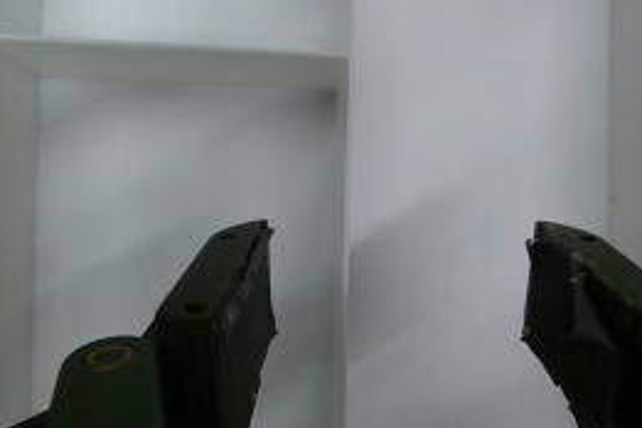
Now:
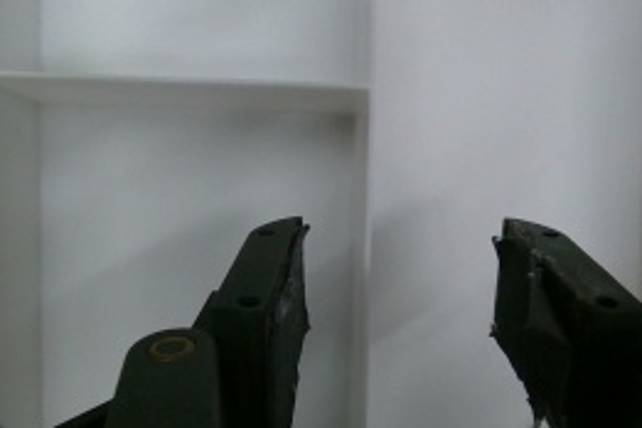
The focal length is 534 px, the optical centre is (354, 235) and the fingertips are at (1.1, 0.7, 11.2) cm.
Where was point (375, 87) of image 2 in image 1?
[355, 70]
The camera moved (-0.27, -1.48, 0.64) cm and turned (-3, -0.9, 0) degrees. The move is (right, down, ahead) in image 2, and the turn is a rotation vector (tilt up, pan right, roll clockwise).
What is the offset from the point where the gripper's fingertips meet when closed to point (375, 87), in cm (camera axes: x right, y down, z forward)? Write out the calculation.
Same point in image 1: (355, 70)
Lens distortion: small
Without the rotation = (355, 70) rotated by (3, 0.9, 0) degrees = (363, 39)
Disparity in y = 39 - 87 = -48 px
Pixels from centre = 39 - 235 = -196 px
Depth = (focal length * move down - pixels from centre * move ahead) / disparity = (534 * (-1.48) - (-196) * 0.64) / (-48) = (-790.32 - (-125.44)) / (-48) = -664.88 / (-48) = 13.9 cm
Right of the camera = (x - centre x) * depth / focal length = (375 - 354) * 13.9 / 534 = 0.5 cm
Down from the camera = (y - centre y) * depth / focal length = (87 - 235) * 13.9 / 534 = -3.9 cm
Offset = (right, down, depth) - fingertips = (0.5, -3.9, 13.9) - (1.1, 0.7, 11.2) = (-0.6, -4.6, 2.7) cm
Between the fingers? no
